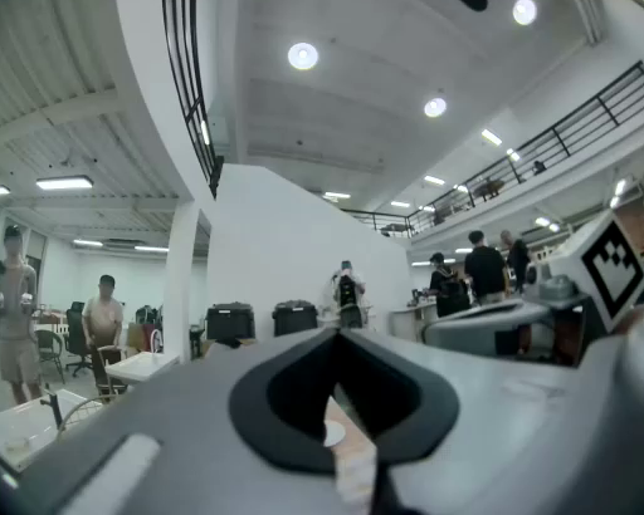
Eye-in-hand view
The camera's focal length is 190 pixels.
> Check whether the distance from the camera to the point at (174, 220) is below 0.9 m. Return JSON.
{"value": false}
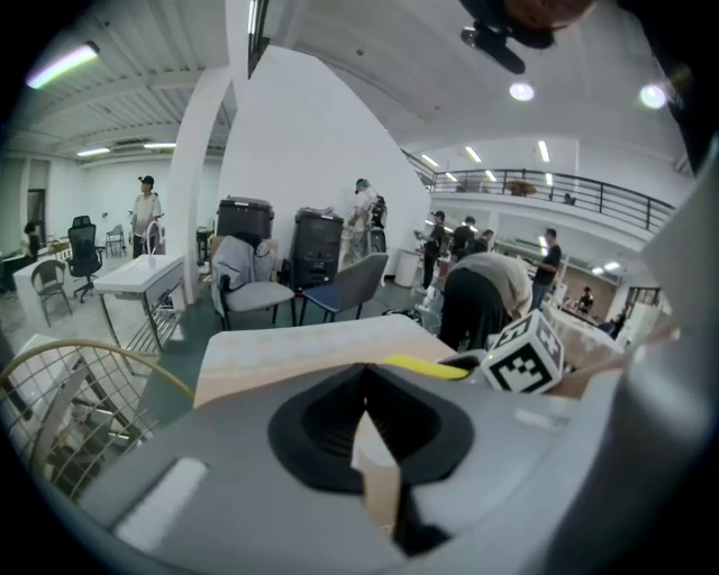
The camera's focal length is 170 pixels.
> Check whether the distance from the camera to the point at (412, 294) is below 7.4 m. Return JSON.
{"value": true}
